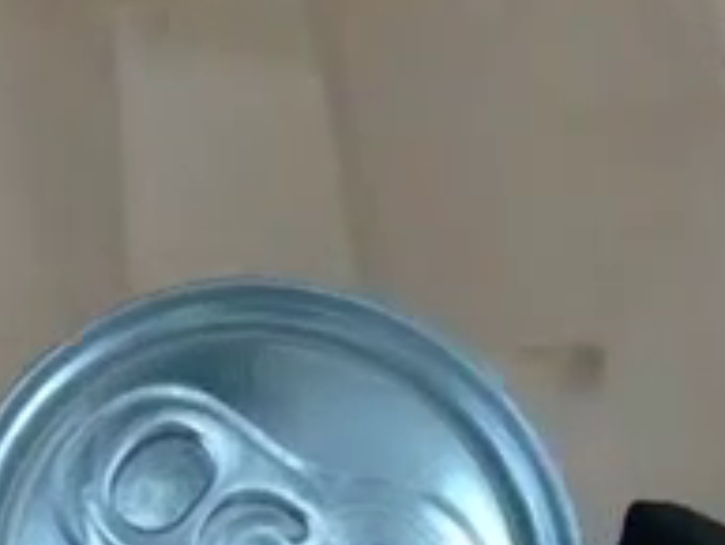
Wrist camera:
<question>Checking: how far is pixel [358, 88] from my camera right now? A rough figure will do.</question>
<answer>I'd estimate 29 centimetres.</answer>
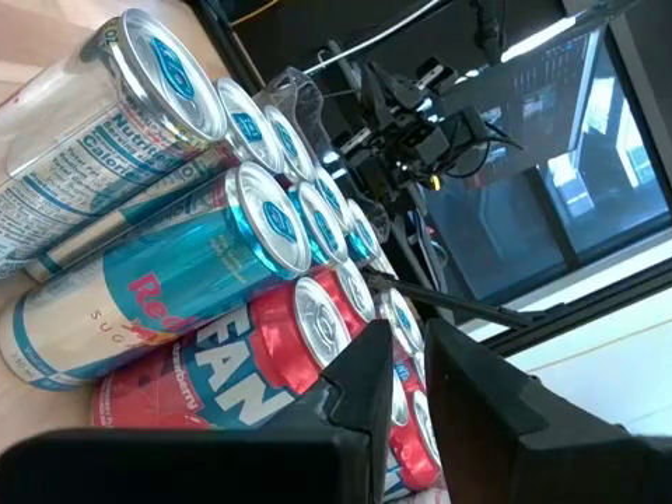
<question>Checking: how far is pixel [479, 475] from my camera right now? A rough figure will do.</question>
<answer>I'd estimate 7 centimetres.</answer>
